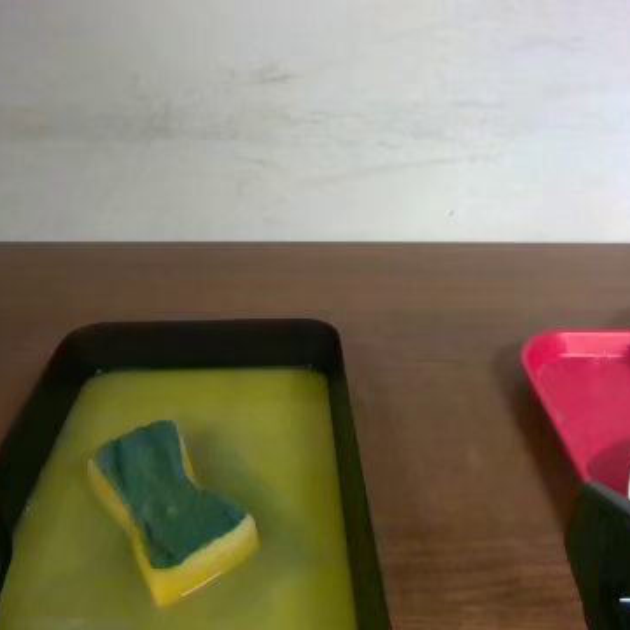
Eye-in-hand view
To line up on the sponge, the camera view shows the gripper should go down.
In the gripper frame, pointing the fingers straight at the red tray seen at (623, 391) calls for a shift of 9.1 inches right and 5.8 inches down.
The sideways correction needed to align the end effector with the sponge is 1.8 inches left.
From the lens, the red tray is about 15.5 inches away.
